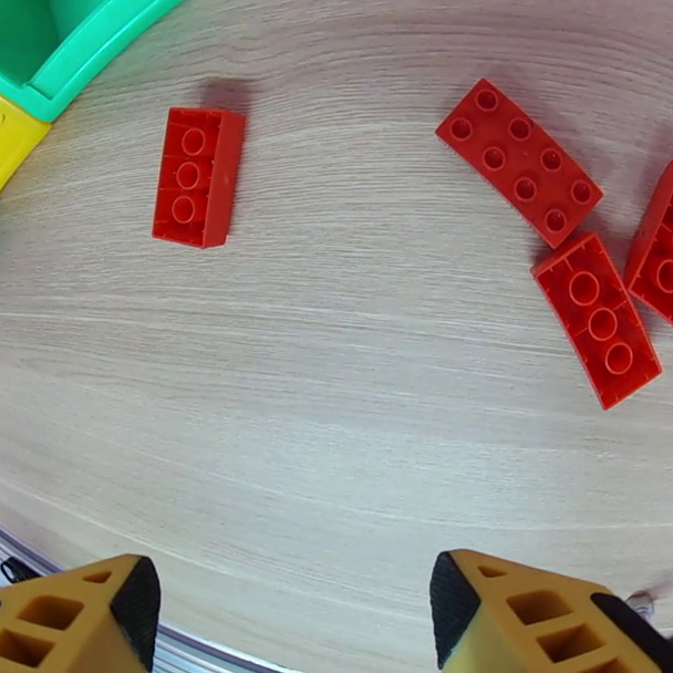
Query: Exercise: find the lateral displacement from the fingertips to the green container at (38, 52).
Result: 155 mm left
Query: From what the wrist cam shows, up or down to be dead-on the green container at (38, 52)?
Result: up
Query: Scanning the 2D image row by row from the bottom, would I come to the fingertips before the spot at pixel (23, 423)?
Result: yes
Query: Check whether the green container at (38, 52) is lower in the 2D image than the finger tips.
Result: no
